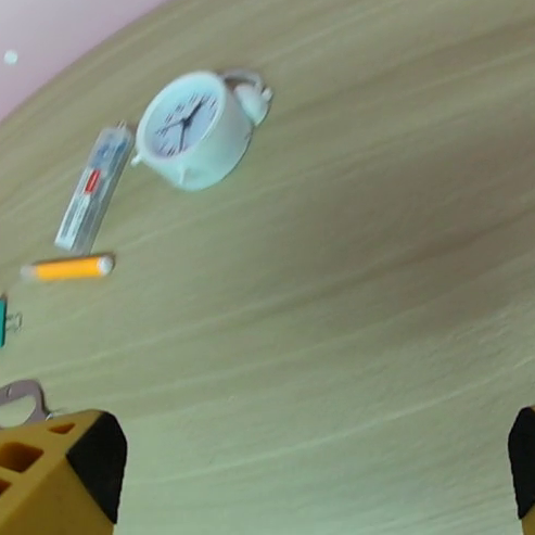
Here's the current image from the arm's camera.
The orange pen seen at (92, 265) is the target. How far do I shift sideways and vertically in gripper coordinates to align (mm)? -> Left 183 mm, down 109 mm.
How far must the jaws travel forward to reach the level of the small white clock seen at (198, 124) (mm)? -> 277 mm.
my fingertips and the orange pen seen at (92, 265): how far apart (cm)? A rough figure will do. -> 32 cm.
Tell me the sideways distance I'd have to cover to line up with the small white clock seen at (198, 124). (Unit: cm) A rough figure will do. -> Left 9 cm.
